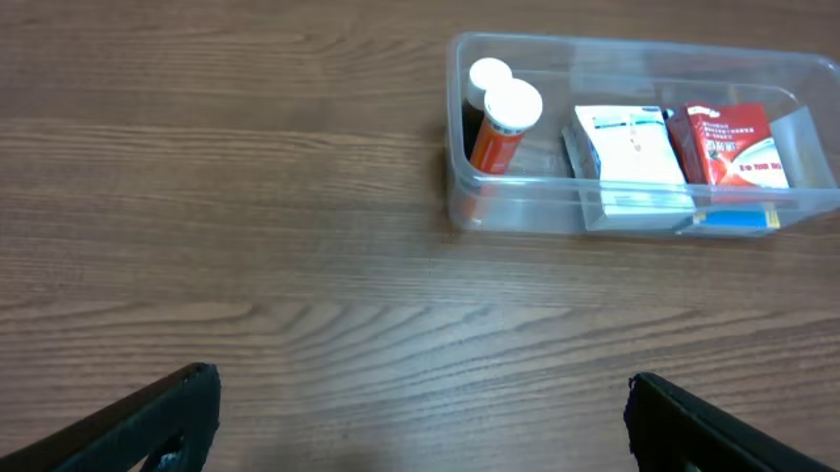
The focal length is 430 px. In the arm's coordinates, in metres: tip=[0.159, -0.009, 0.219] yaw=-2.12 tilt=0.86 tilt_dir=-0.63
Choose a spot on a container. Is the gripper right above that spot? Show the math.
Container: pixel (582, 71)
Spot straight below the gripper: (389, 408)
Offset right in the picture ≈ 0.147 m
Offset up in the picture ≈ 0.259 m
Picture right, in the arm's axes = (cos(yaw), sin(yaw)) = (cos(-2.12), sin(-2.12)) = (-0.522, -0.853)
Picture up, in the arm's axes = (-sin(yaw), cos(yaw)) = (0.853, -0.522)
Move = offset right · picture right + offset up · picture up = 0.147 · (-0.522, -0.853) + 0.259 · (0.853, -0.522) = (0.144, -0.261) m
Goal = tip + move = (0.159, -0.009) + (0.144, -0.261) = (0.303, -0.270) m
Length of the move = √(0.144² + (-0.261)²) = 0.298 m
Lined up (within 0.02 m)? 0.298 ≥ 0.02, so no
